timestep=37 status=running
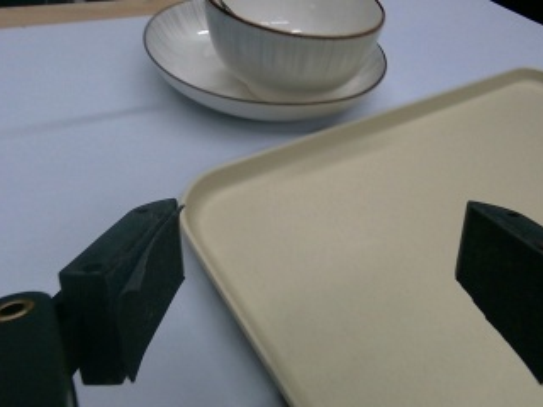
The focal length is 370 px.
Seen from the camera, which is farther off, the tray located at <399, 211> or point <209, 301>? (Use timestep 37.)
As for the tray located at <399, 211> and point <209, 301>, the farther away is the tray located at <399, 211>.
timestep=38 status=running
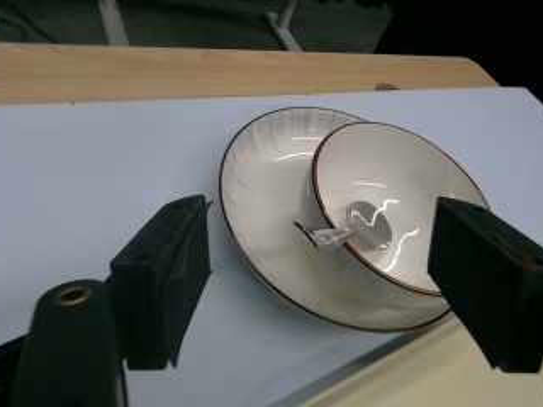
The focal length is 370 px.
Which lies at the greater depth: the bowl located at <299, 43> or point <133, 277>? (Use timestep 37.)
Between the bowl located at <299, 43> and point <133, 277>, the one lying at greater depth is the bowl located at <299, 43>.
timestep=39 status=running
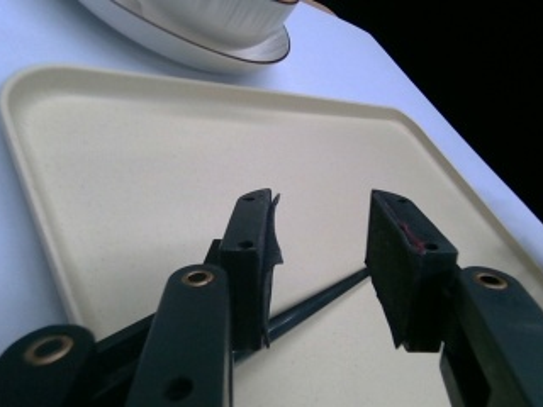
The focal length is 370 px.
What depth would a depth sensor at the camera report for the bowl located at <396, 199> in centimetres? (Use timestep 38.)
Along the camera's viewing axis, the bowl located at <396, 199> is 24.5 centimeters out.
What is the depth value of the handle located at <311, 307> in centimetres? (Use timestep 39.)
As far as I can tell, the handle located at <311, 307> is 17.9 centimeters from the camera.
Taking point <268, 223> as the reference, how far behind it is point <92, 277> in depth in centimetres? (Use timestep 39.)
Measured from the camera, point <92, 277> sits behind point <268, 223> by 4.0 centimeters.
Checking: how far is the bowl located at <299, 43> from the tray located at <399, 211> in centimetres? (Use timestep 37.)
The direct distance between the bowl located at <299, 43> and the tray located at <399, 211> works out to 11.2 centimeters.
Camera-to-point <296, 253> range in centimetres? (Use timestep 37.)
The distance from the camera to point <296, 253> is 18.8 centimeters.
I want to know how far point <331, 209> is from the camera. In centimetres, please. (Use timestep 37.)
Point <331, 209> appears at a camera distance of 21.1 centimeters.
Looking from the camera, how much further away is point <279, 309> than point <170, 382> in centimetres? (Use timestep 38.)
The camera's distance to point <279, 309> is greater than its distance to point <170, 382> by 3.8 centimeters.
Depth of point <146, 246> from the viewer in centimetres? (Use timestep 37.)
In camera coordinates, point <146, 246> has a depth of 7.7 centimeters.
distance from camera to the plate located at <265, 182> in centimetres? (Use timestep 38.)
Measured from the camera, the plate located at <265, 182> is 26.1 centimeters away.
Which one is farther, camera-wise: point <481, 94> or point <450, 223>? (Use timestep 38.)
Of point <481, 94> and point <450, 223>, the more distant from the viewpoint is point <481, 94>.
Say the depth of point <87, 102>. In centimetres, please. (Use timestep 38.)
Point <87, 102> sits 29.4 centimeters from the camera.
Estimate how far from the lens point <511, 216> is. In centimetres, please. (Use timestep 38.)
Point <511, 216> sits 34.1 centimeters from the camera.
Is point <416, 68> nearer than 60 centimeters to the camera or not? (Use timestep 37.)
Yes
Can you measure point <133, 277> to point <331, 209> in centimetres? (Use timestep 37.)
As the crow flies, point <133, 277> to point <331, 209> is 15.3 centimeters.
